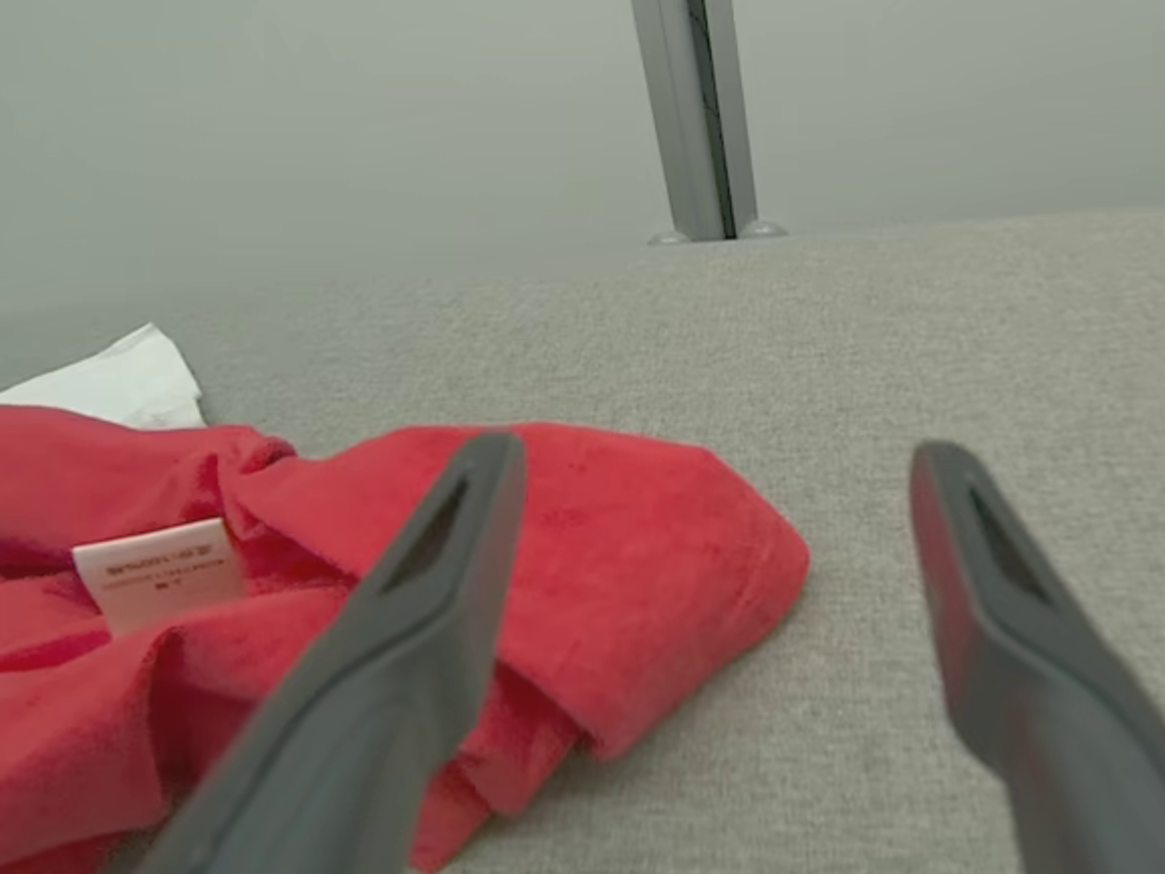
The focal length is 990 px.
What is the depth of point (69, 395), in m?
0.362
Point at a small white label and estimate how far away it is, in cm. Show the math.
Pixel: (164, 570)
Endpoints: (91, 592), (232, 550)
Size in pixels = √((232 − 91)² + (592 − 550)²) = 147 px
True size ≈ 2.7 cm
Distance from the camera = focal length × true size ÷ size in pixels = 990 × 2.7 ÷ 147 = 18.2 cm
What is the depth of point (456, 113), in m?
0.693
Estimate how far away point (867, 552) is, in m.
0.237
